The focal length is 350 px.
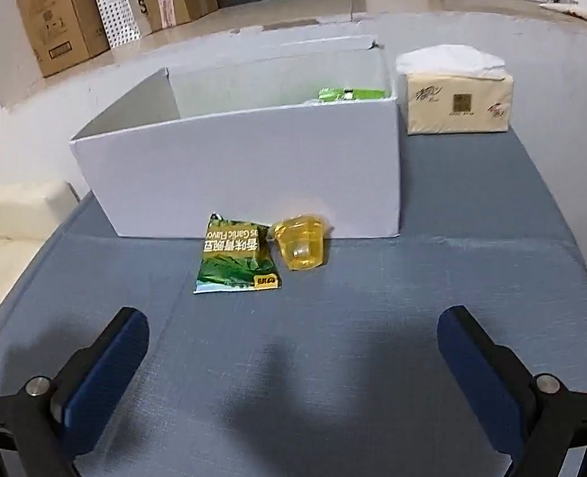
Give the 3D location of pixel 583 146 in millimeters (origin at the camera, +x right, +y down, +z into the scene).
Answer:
(560, -161, 484)

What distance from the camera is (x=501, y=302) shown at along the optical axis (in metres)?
0.216

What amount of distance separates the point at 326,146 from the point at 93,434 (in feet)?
0.686

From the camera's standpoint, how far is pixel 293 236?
0.874ft

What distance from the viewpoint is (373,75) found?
372mm

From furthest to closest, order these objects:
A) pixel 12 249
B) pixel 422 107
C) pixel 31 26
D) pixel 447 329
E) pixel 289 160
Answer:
pixel 12 249
pixel 31 26
pixel 422 107
pixel 289 160
pixel 447 329

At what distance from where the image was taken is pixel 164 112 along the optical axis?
0.420 m

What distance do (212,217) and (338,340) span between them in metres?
0.148

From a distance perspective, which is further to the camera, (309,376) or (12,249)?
(12,249)

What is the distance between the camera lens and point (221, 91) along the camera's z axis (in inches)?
16.54

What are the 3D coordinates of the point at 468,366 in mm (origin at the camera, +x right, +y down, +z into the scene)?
(48, 36, 83)

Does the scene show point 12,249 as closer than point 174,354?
No

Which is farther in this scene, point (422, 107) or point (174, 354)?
point (422, 107)

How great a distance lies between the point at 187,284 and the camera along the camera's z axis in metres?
0.282

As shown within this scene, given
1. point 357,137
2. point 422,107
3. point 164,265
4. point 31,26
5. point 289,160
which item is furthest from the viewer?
point 31,26

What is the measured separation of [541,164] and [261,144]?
58.4 cm

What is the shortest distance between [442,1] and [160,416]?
0.727 meters

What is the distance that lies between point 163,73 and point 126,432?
0.417 metres

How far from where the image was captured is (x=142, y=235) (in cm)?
33.6

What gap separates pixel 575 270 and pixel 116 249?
42.7 centimetres

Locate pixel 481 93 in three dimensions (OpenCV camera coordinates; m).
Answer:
(0.218, -0.162, 0.336)

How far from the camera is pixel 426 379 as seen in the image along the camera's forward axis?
192 mm

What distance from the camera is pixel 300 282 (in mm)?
266
